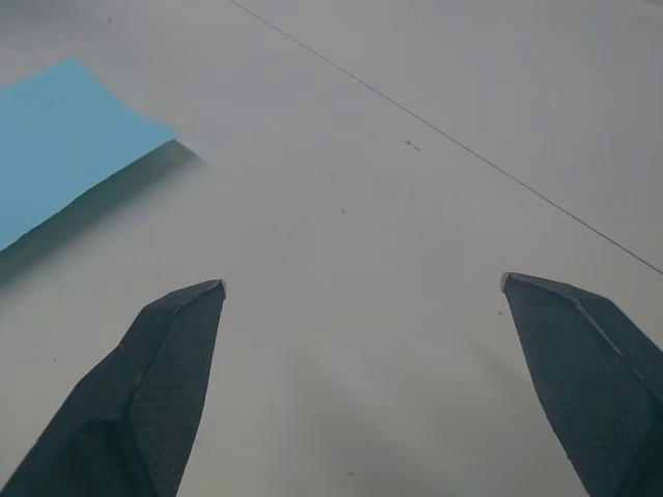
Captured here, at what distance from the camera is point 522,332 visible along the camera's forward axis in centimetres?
9.3

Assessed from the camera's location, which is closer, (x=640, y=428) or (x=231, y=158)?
(x=640, y=428)

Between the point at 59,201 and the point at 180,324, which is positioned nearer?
the point at 180,324

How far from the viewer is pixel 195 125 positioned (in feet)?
0.798

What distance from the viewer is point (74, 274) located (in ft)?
0.606

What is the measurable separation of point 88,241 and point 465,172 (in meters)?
0.203

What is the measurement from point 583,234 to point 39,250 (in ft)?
0.890

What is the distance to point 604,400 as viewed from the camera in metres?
0.065

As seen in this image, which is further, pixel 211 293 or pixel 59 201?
pixel 59 201

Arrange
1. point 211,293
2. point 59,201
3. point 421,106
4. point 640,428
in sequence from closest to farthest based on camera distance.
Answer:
point 640,428 → point 211,293 → point 59,201 → point 421,106

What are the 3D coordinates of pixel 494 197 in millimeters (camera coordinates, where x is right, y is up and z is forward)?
(90, 27, 223)

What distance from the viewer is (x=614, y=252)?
7.99 inches

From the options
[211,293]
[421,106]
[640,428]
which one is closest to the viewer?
[640,428]

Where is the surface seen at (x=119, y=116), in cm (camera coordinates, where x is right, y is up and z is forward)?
(-11.9, 7.3, 22.6)

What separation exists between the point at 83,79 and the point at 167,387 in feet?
0.823

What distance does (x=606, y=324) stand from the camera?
0.068 meters

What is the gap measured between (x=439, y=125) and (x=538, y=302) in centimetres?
19.1

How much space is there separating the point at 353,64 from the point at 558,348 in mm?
261

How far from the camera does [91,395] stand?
0.058 meters

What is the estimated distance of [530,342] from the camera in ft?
0.291

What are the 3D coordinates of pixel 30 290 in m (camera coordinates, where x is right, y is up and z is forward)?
(-0.136, -0.020, 0.180)

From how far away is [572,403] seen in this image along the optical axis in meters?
0.073

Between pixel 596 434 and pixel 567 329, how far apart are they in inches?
0.70
